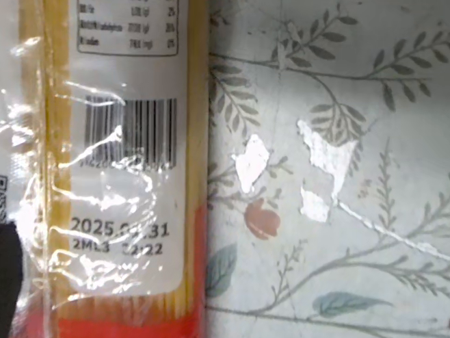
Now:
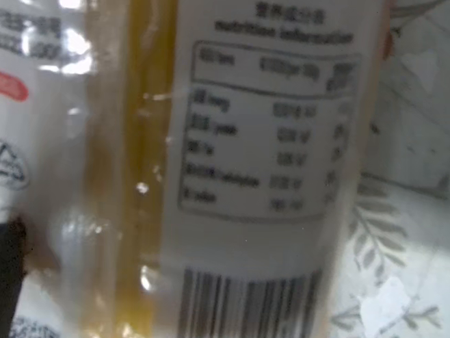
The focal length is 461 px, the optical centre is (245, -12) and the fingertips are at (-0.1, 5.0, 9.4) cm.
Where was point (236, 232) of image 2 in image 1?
[112, 64]
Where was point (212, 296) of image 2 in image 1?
[103, 115]
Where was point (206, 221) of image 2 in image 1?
[94, 57]
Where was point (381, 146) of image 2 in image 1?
[230, 33]
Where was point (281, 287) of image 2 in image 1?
[147, 106]
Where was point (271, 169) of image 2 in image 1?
[128, 18]
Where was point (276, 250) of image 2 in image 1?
[138, 77]
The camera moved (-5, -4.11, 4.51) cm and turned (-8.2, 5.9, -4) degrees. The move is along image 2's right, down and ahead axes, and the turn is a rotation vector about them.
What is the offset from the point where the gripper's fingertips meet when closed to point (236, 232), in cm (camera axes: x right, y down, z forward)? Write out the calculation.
Same point in image 1: (112, 64)
Lens distortion: small
Without the rotation = (112, 64) rotated by (8.2, -5.9, 4) degrees = (58, -12)
Parallax in y = -12 - 232 = -244 px
Pixels from centre = -12 - (-12) = 0 px
Depth = (focal length * move down - pixels from centre * move ahead) / parallax = (461 * (-4.11) - 0 * 4.51) / (-244) = (-1894.71 - 0) / (-244) = -1894.71 / (-244) = 7.8 cm
Right of the camera ≈ -0.2 cm
Down from the camera ≈ 3.9 cm
Offset = (right, down, depth) - fingertips = (-0.2, 3.9, 7.8) - (-0.1, 5.0, 9.4) = (-0.1, -1.1, -1.6) cm
Between the fingers? no
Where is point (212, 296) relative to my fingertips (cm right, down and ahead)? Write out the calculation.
Same point in image 1: (103, 115)
Lens distortion: small
Without the rotation = (103, 115) rotated by (8.2, -5.9, 4) degrees = (47, 38)
Parallax in y = 38 - 296 = -258 px
Pixels from centre = 38 - (-12) = 50 px
Depth = (focal length * move down - pixels from centre * move ahead) / parallax = (461 * (-4.11) - 50 * 4.51) / (-258) = (-1894.71 - 225.5) / (-258) = -2120.21 / (-258) = 8.2 cm
Right of the camera ≈ -0.6 cm
Down from the camera ≈ 5.1 cm
Offset = (right, down, depth) - fingertips = (-0.6, 5.1, 8.2) - (-0.1, 5.0, 9.4) = (-0.5, 0.1, -1.2) cm
Between the fingers? yes
